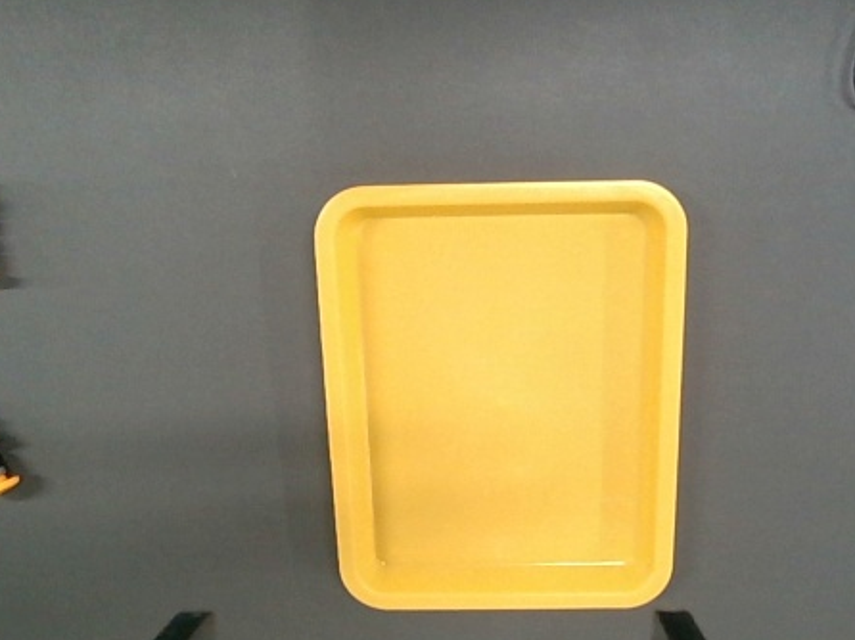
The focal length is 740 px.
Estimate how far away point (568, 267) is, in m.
0.555
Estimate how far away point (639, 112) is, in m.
0.528
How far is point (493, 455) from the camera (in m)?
0.592
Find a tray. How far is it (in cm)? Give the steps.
Pixel: (505, 317)
Edges: (500, 184), (500, 608)
Apparent span = 608 - 184 = 424 px
True span ~ 33.2 cm
Distance from the camera = focal length * true span / apparent span = 740 * 33.2 / 424 = 57.9 cm
